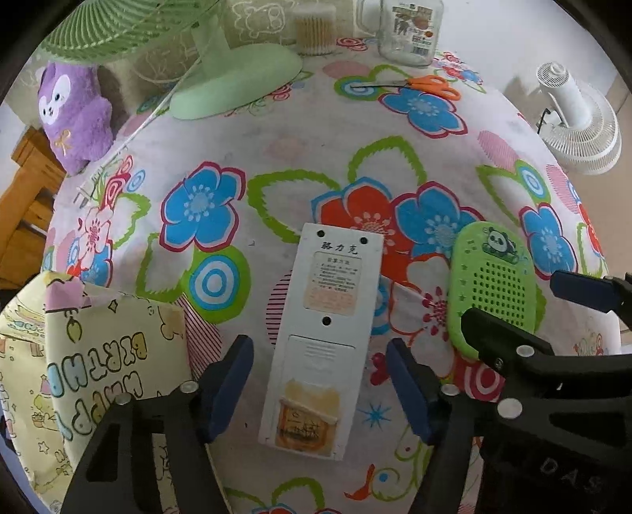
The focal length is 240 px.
1. To drag the speaker away from the centre of the photo, which way should it be pulled, right or left?
Right.
2. If the white remote control is pushed straight away from the speaker, which way does the white remote control slide in the image, right or left?
Left.
